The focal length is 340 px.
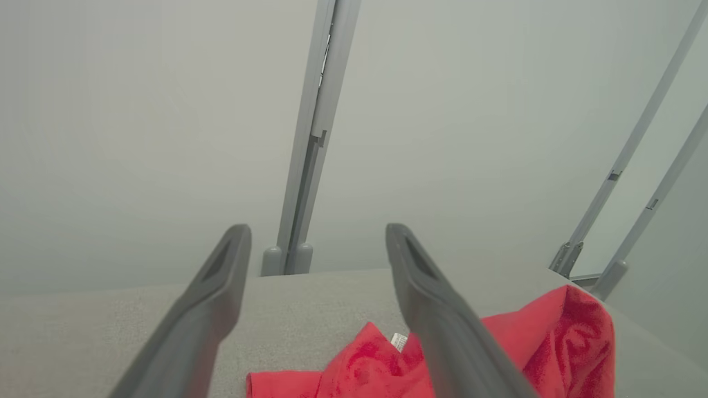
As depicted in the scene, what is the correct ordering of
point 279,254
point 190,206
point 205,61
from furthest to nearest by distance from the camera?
point 279,254, point 190,206, point 205,61

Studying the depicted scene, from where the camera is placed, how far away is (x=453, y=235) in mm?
937

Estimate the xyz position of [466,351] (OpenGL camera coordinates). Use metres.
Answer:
(0.021, -0.029, -0.068)

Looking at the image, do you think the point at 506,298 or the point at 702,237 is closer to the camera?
the point at 506,298

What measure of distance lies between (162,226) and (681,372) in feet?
2.60

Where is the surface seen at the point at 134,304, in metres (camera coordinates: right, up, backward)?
(-0.226, -0.110, -0.335)

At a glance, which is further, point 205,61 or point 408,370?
point 205,61

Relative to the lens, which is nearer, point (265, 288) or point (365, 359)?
point (365, 359)

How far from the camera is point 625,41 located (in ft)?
2.77

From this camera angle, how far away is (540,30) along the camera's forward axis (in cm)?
72.9

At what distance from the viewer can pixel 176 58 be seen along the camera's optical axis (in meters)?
0.47

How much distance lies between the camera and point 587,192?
1.08 meters

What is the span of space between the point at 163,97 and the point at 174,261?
0.31 metres

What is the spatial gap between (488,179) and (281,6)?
2.084 ft

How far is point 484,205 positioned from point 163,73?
79.2 centimetres

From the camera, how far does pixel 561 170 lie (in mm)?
985

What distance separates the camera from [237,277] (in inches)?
3.33

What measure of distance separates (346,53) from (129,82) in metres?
0.35

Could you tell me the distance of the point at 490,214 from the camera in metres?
0.95

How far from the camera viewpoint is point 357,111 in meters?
0.65

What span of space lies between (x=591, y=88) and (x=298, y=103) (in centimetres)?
75.0

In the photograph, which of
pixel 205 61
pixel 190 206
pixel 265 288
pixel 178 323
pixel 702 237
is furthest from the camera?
pixel 702 237

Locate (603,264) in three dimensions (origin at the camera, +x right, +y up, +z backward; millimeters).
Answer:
(787, -205, -1140)
